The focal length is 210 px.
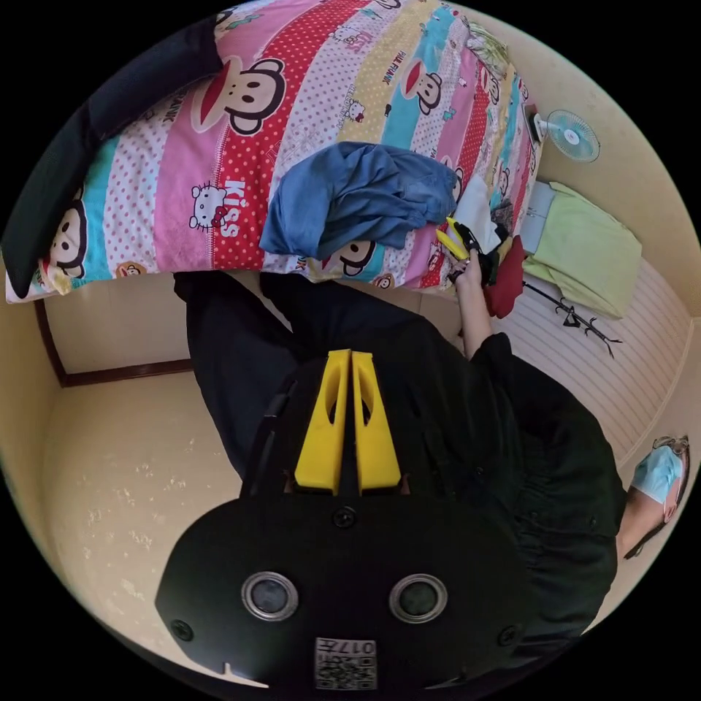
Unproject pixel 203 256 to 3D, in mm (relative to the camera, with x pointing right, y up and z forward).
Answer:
(-263, 173, 270)

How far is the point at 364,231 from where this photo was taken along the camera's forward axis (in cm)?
34.9

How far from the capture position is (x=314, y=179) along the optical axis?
0.775 ft

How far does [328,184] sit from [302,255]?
0.125 metres

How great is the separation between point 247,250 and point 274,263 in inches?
2.47

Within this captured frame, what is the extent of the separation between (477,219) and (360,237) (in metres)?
0.449

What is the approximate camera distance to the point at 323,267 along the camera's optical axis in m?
0.405

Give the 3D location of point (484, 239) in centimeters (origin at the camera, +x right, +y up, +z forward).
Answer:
(44.3, 40.4, 55.8)

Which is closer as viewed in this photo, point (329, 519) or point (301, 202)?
point (329, 519)

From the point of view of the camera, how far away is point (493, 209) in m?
0.591

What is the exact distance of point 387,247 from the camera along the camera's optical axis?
447 millimetres

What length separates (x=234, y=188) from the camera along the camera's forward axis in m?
0.223

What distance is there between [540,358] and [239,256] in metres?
2.356

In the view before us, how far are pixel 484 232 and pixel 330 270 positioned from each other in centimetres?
56.2

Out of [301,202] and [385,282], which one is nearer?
[301,202]

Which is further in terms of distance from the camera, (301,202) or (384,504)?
(301,202)

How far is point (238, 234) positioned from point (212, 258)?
62mm

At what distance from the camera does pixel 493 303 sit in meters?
0.667

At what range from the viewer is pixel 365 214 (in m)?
0.326

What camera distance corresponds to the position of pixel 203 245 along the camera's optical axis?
0.257 meters

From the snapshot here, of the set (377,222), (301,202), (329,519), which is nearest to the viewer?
(329,519)

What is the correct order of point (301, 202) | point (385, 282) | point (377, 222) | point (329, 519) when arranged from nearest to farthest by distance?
point (329, 519) < point (301, 202) < point (377, 222) < point (385, 282)

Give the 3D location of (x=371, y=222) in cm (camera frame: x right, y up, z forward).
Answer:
(3.0, 25.9, 34.5)
